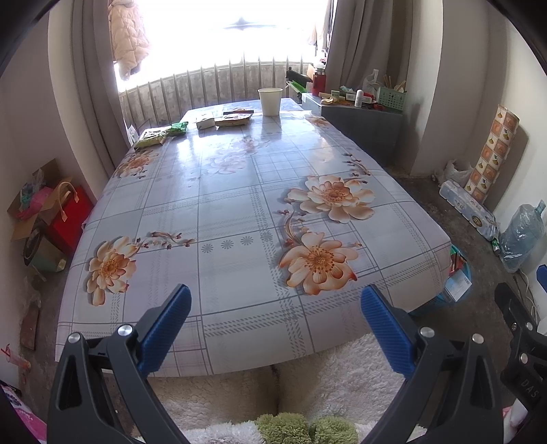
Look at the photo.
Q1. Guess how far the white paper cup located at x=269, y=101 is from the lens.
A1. about 54.0 cm

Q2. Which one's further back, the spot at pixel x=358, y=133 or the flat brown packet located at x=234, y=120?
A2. the spot at pixel x=358, y=133

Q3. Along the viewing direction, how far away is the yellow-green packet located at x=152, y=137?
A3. about 48.0 cm

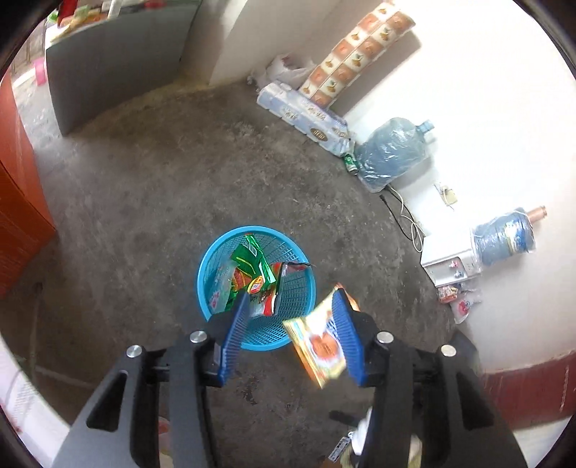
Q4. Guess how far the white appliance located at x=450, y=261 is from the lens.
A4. about 102.7 cm

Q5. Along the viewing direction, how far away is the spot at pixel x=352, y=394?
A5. about 67.4 cm

